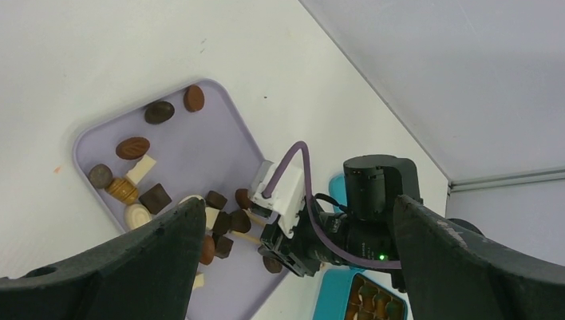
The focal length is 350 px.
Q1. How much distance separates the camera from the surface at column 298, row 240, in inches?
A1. 15.2

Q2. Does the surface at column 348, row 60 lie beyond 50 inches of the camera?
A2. No.

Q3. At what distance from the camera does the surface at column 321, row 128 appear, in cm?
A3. 64.5

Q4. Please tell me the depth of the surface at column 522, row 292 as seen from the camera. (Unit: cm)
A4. 5.9

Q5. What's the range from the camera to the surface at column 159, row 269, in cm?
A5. 10.2

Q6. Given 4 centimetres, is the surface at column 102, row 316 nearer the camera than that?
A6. No.

